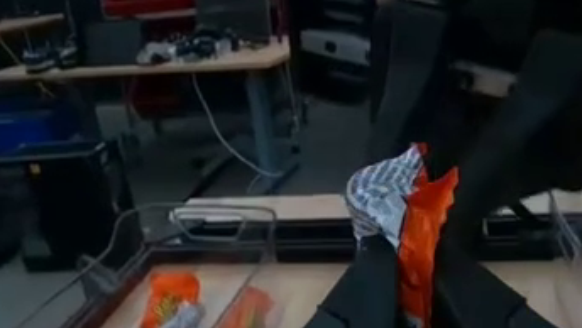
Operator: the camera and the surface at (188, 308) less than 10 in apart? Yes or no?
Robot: no
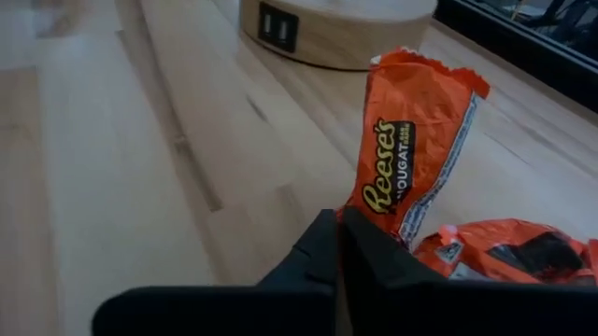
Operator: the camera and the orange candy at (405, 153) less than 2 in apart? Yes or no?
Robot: no
